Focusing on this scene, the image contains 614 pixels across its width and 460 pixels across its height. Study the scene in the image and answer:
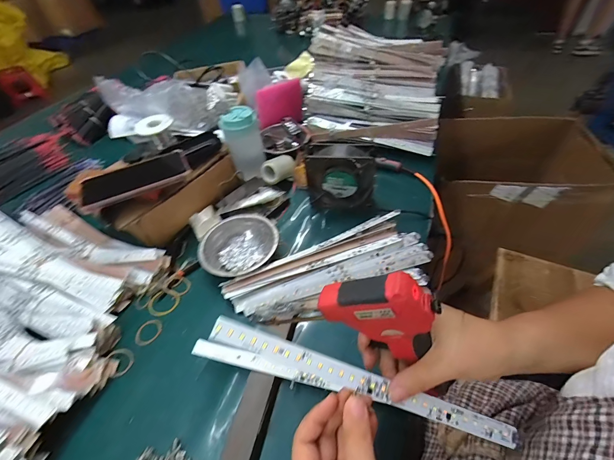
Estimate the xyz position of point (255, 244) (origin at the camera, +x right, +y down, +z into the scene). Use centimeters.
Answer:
(-9.1, 2.6, 51.7)

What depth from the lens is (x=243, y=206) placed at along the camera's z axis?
55.8cm

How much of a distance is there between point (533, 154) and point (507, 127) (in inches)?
7.75

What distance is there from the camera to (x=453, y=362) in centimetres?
23.8

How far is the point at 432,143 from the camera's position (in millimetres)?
611

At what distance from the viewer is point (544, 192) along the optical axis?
2.721ft

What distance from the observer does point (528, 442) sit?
264mm

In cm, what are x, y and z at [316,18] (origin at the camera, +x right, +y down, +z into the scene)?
(4.5, -95.6, 130.7)

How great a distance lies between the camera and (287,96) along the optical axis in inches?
29.02

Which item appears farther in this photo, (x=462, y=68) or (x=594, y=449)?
(x=462, y=68)

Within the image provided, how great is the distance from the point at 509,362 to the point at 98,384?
45.6 centimetres

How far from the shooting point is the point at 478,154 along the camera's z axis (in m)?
1.176

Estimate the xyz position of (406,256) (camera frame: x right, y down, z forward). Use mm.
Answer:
(151, 40, 437)

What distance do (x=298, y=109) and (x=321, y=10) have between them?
84.8 cm

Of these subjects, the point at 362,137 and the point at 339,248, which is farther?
the point at 362,137

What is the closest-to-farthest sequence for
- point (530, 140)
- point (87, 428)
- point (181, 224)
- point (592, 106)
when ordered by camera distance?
1. point (87, 428)
2. point (181, 224)
3. point (530, 140)
4. point (592, 106)

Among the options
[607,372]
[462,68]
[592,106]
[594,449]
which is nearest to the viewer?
[594,449]

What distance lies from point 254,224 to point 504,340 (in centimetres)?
39.6

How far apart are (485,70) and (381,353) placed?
178.9 cm

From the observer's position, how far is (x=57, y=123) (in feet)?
2.832

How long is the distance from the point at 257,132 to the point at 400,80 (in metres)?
0.354

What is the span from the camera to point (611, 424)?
0.677 ft

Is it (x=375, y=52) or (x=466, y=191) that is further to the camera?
(x=466, y=191)
